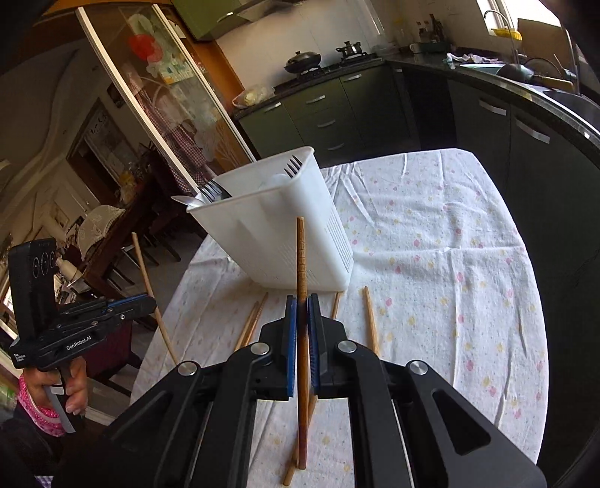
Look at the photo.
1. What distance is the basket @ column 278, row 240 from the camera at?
In camera coordinates, the basket @ column 278, row 240 has a depth of 21.8 cm.
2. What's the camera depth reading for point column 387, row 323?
Looking through the camera, point column 387, row 323 is about 21.7 cm away.
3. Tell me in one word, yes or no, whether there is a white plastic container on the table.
Yes
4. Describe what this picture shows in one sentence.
A gripper holds a wooden chopstick over a table with a flowered white cloth, where more chopsticks lie near a white container of utensils, with a kitchen in the background and a hand holding another gripper at the left.
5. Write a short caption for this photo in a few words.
Gripper holding a chopstick in a kitchen
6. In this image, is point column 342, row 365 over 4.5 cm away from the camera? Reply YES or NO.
YES
